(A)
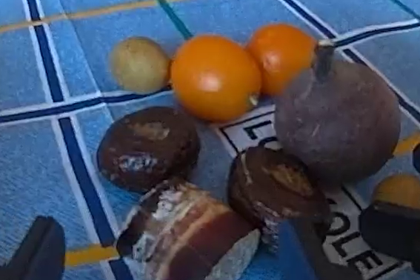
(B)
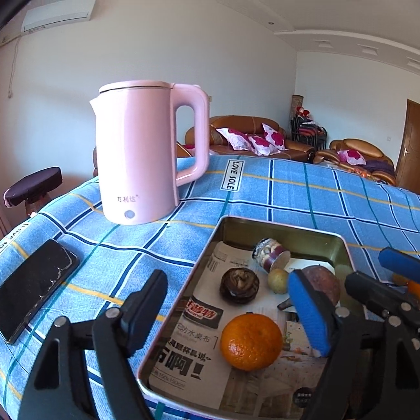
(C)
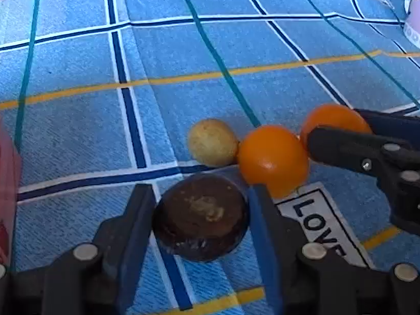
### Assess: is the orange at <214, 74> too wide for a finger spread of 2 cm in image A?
Yes

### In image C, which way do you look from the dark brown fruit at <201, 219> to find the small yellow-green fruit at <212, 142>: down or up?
Up

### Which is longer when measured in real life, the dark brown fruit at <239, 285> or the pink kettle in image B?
The pink kettle

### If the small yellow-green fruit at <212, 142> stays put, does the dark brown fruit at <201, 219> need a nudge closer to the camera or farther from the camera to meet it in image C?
Farther

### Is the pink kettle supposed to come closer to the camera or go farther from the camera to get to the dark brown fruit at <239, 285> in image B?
Closer

